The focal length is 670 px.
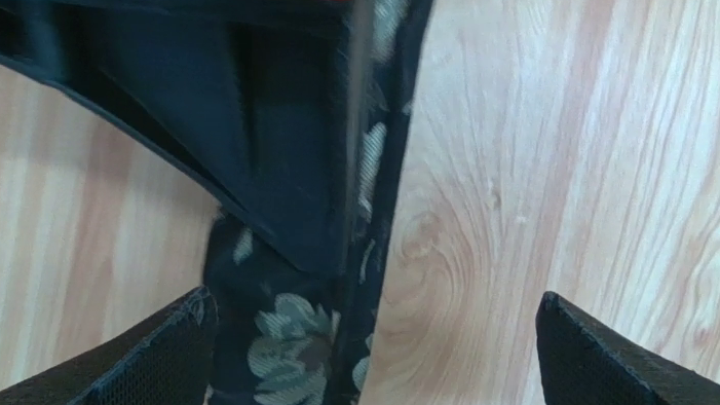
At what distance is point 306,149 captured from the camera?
149 mm

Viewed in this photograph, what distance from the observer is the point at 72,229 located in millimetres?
212

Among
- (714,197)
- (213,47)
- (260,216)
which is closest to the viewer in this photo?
(213,47)

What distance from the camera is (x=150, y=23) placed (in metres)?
0.134

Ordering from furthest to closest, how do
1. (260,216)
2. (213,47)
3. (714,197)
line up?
(714,197), (260,216), (213,47)

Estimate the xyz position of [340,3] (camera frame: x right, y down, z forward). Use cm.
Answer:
(-0.3, -3.2, 10.8)

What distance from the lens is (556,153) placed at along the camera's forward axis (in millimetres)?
205

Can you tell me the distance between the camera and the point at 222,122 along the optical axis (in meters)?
0.147

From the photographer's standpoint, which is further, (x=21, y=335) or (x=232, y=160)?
(x=21, y=335)

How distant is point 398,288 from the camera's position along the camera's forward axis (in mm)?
206

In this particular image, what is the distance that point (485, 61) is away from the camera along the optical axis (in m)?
0.207

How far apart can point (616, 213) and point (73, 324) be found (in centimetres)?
17.3

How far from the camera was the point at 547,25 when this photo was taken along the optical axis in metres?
0.206

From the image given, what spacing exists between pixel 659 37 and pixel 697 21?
13 millimetres

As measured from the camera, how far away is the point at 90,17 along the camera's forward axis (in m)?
0.134

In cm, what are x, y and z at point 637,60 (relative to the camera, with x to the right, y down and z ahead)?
(8.6, -4.4, 20.4)

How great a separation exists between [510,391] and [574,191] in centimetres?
6.5

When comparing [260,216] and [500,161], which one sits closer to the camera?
[260,216]

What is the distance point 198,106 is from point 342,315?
6.8cm

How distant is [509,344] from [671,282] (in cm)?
5.3

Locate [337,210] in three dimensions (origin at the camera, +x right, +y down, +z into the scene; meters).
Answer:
(-0.005, 0.002, 0.158)

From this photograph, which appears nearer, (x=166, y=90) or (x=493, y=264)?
(x=166, y=90)

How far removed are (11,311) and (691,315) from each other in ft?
0.699
